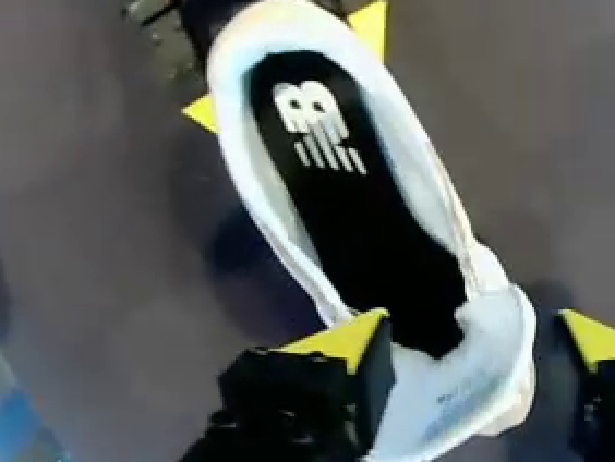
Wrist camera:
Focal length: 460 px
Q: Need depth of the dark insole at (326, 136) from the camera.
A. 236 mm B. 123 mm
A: A. 236 mm
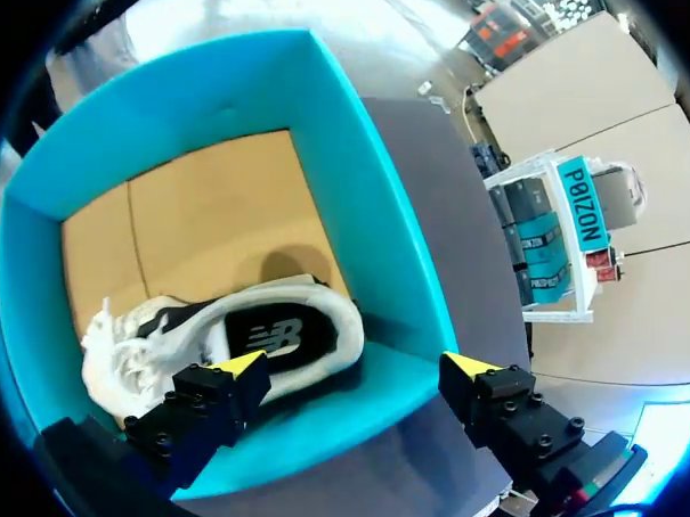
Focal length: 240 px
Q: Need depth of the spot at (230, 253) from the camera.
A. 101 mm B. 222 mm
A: B. 222 mm
